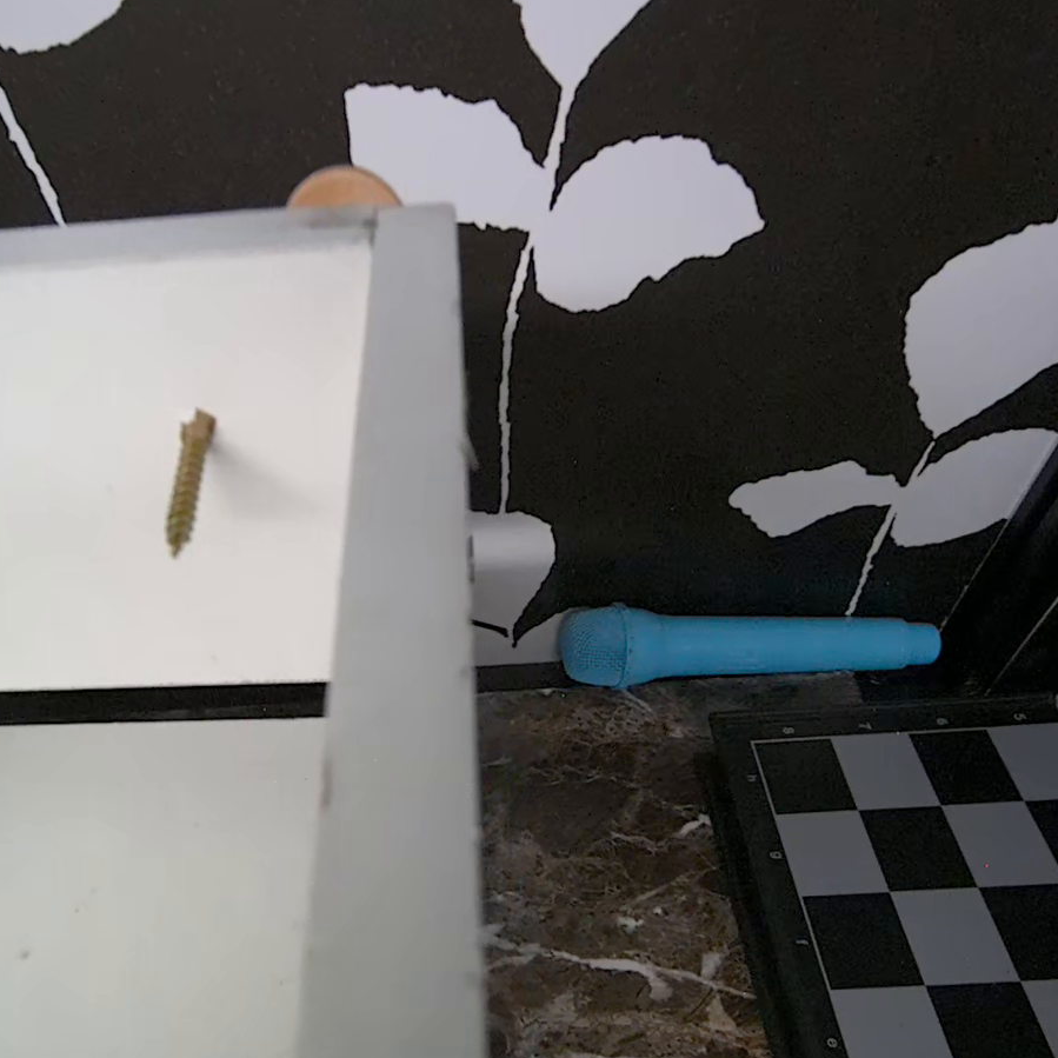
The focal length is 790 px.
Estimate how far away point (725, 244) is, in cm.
33.5
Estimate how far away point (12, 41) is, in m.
0.277
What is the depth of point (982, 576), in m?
0.474
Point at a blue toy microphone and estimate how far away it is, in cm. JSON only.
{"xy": [619, 644], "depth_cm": 47.3}
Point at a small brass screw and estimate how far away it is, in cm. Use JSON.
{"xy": [195, 433], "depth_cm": 12.0}
